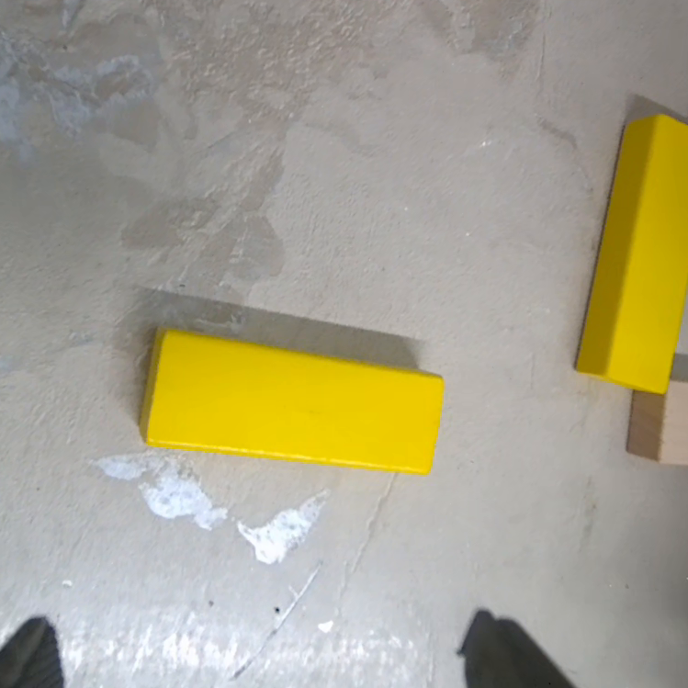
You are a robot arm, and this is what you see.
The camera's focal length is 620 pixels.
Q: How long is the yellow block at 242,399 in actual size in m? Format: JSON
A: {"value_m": 0.090}
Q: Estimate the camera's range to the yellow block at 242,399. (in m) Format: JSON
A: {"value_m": 0.176}
